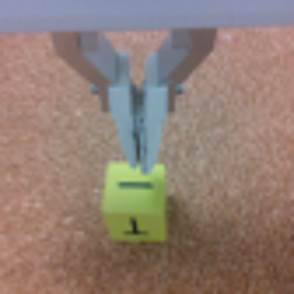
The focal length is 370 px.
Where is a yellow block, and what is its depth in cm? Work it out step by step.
Pixel: (134, 204)
Opposite edges: (134, 169), (134, 239)
Size in pixels = 239 − 169 = 70 px
Real size ≈ 4.2 cm
Depth = focal length × real size ÷ size in pixels = 370 × 4.2 ÷ 70 = 22.2 cm
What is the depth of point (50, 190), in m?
0.26
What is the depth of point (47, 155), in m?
0.28
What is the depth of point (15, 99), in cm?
31.8
